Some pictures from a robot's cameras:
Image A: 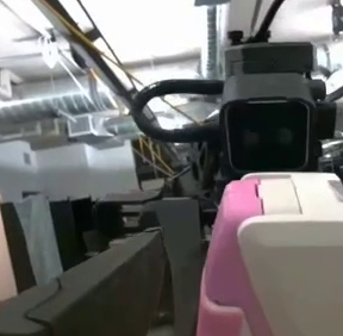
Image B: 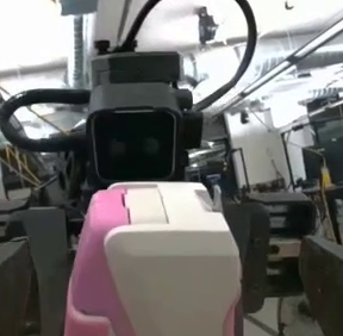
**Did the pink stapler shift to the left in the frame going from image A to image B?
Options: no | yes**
yes

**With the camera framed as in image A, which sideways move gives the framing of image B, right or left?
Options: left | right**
right

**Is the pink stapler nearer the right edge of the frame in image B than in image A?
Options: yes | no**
no

